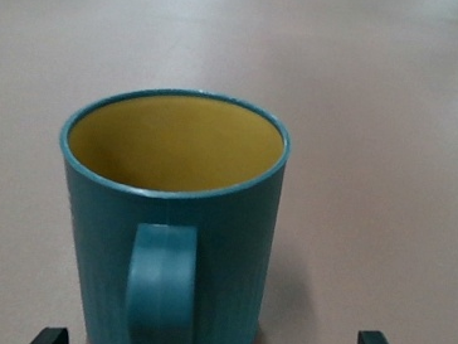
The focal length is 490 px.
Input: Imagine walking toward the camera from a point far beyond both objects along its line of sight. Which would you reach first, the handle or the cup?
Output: the cup
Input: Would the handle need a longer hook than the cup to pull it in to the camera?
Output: no
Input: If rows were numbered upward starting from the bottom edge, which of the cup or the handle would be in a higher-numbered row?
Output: the cup
